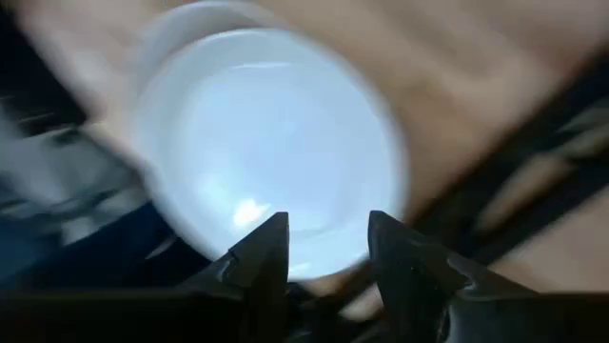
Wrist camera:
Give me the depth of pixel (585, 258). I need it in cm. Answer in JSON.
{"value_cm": 25.1}
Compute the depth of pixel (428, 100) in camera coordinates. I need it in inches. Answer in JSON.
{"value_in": 10.0}
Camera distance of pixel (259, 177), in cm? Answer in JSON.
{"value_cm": 30.3}
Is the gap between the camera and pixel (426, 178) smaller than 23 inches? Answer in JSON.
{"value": true}
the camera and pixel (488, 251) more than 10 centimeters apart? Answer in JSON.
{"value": true}
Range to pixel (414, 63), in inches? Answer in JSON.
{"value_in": 9.7}
